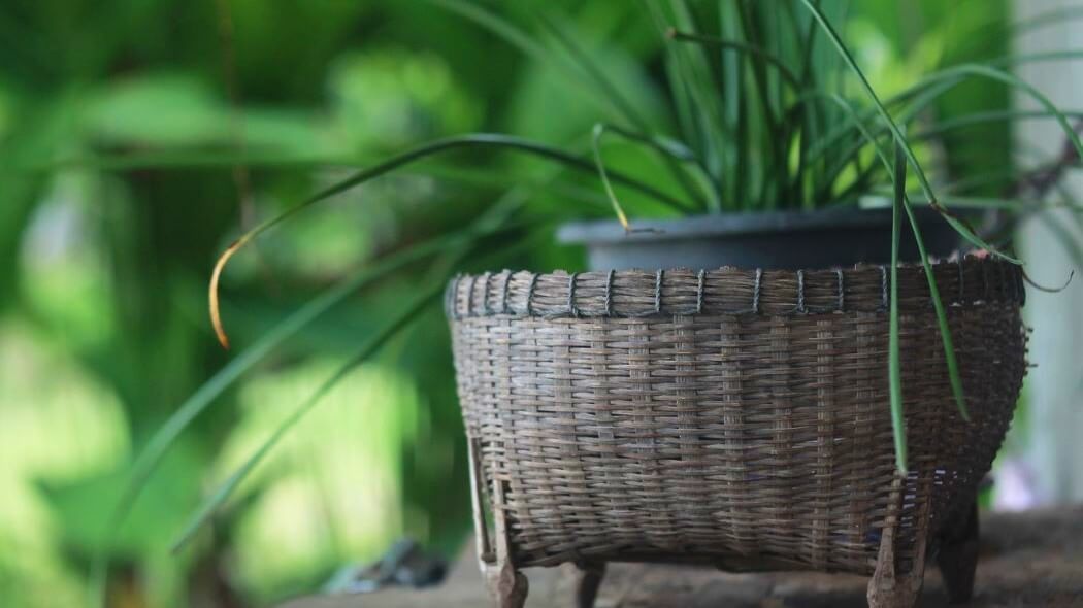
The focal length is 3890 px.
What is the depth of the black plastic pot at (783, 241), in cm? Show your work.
Opposite edges: (561, 244), (950, 226)
True size ≈ 16.0 cm
Apparent size = √((950 − 561)² + (244 − 226)²) = 389 px
Distance = focal length × true size ÷ apparent size = 3890 × 16.0 ÷ 389 = 160.0 cm
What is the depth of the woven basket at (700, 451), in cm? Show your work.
Opposite edges: (456, 386), (1028, 368)
True size ≈ 22.6 cm
Apparent size = √((1028 − 456)² + (386 − 368)²) = 572 px
Distance = focal length × true size ÷ apparent size = 3890 × 22.6 ÷ 572 = 153.7 cm
